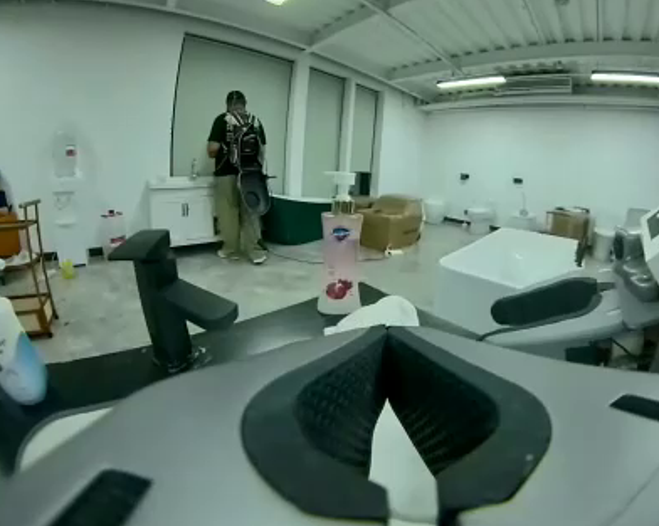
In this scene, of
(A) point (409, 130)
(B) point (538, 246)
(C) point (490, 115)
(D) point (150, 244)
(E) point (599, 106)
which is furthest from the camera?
(A) point (409, 130)

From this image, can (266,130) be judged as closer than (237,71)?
No

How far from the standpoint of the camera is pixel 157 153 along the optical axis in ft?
8.435

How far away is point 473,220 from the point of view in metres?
4.187

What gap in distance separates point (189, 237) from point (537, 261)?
3.435 m

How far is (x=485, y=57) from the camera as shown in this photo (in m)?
2.365

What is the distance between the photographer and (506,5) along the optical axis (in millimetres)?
1296

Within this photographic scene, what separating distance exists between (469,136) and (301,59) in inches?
141.46

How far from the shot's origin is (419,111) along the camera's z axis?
15.870 ft

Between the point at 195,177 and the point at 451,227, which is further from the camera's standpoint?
the point at 451,227

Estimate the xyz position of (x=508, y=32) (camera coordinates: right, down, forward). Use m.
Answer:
(2.045, -2.685, 1.730)

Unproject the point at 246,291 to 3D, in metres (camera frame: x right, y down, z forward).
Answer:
(-0.684, 0.244, 2.153)

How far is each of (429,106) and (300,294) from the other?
15.526ft

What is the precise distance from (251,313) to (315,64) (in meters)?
3.582

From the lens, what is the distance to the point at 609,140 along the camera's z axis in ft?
7.189

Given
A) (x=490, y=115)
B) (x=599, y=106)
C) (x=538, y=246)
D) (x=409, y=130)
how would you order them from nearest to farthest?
(x=538, y=246), (x=599, y=106), (x=490, y=115), (x=409, y=130)

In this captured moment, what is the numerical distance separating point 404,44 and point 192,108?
3011mm

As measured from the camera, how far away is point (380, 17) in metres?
1.914

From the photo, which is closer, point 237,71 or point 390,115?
point 237,71

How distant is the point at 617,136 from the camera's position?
6.755 feet

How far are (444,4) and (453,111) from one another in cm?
317.8

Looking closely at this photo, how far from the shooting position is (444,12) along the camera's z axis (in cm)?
172.5

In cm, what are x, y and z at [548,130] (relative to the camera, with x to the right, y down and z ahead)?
(376.1, -217.0, 295.8)
